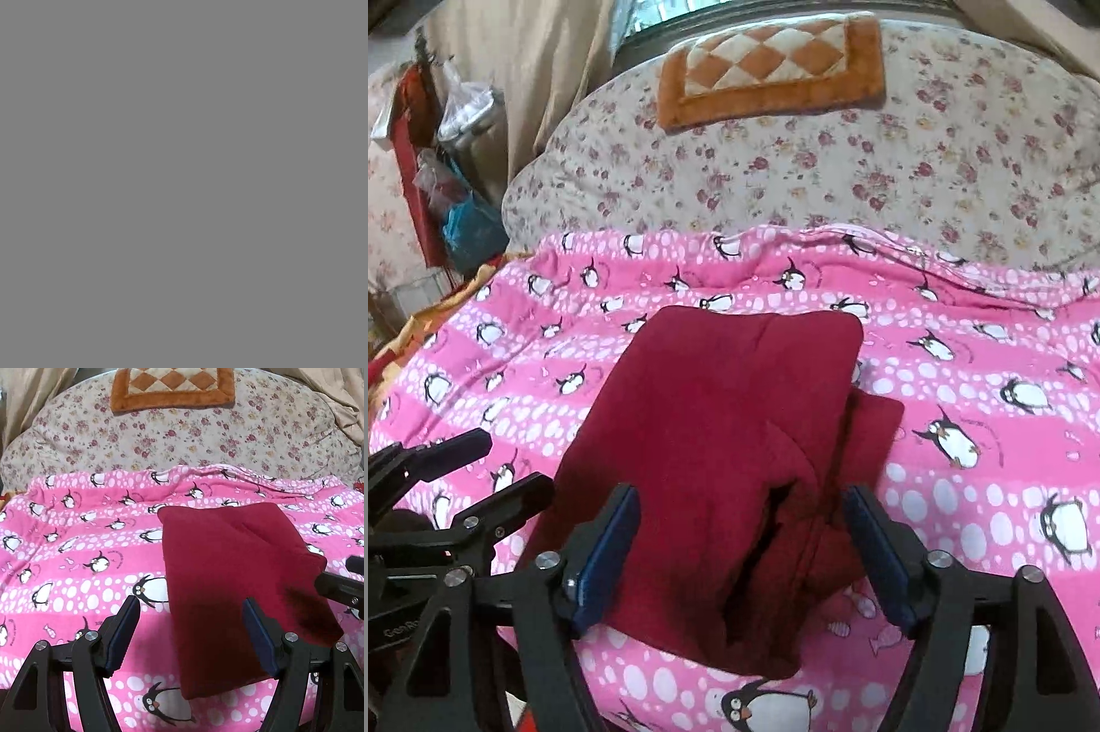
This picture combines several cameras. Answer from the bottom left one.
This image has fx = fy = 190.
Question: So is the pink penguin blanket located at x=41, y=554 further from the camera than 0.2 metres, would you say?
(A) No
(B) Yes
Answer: B

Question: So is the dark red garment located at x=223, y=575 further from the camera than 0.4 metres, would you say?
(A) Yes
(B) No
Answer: B

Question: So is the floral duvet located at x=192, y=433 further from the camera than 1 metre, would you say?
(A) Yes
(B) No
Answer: B

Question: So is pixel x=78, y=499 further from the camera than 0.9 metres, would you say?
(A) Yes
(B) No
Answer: B

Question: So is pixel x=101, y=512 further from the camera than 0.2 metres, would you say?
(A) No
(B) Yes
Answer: B

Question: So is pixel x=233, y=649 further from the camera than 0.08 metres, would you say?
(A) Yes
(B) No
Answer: A

